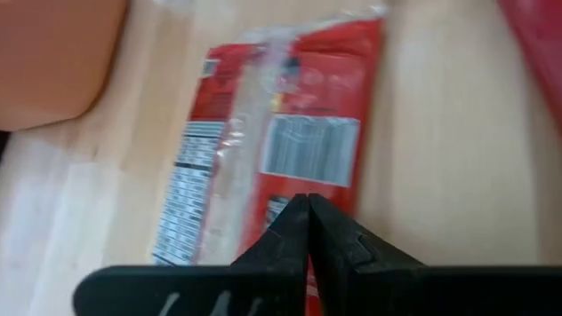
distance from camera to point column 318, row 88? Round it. 14 centimeters
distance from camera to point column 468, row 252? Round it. 9 centimeters
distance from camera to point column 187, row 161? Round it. 18 centimeters
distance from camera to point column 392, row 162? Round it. 11 centimeters
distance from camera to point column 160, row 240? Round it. 17 centimeters
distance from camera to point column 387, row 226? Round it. 11 centimeters
